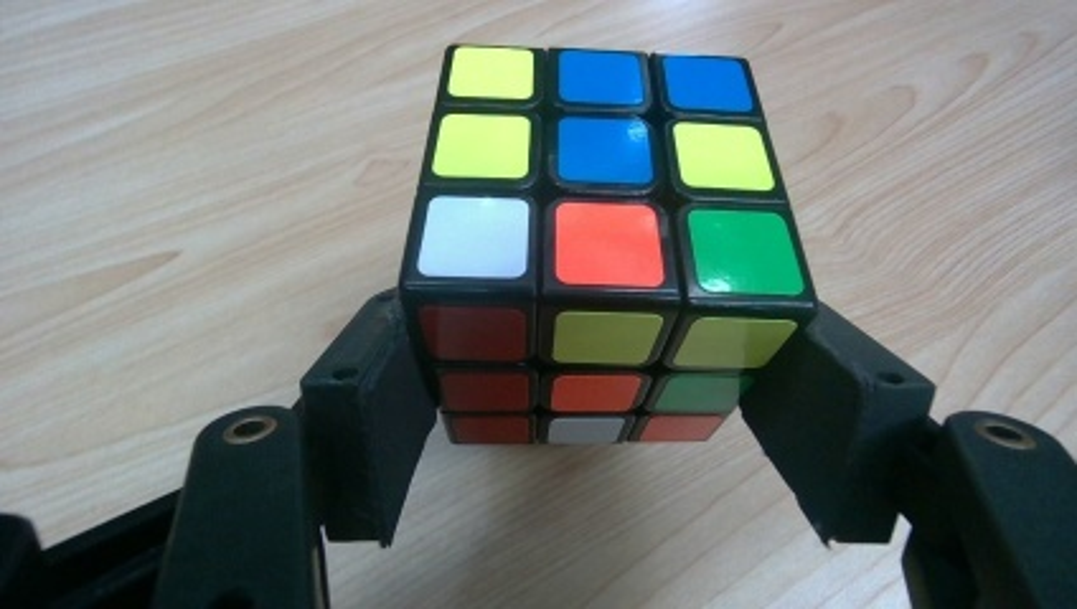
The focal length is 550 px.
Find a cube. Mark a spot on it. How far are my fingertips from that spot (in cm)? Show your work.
Where the fingertips would meet: at (585, 341), depth ≈ 11.4 cm
Cube: at (608, 239), depth ≈ 8.0 cm
Ahead = object depth - fingertip depth = 8.0 - 11.4 = -3.4 cm
Right of the fingertips ≈ 0.0 cm
Down from the fingertips ≈ -1.7 cm
Distance = √(ahead² + right² + down²) = √((-3.4)² + 0.0² + (-1.7)²) = 3.8 cm
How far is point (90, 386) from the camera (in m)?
0.16
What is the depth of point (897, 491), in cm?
7.2
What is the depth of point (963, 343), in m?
0.17
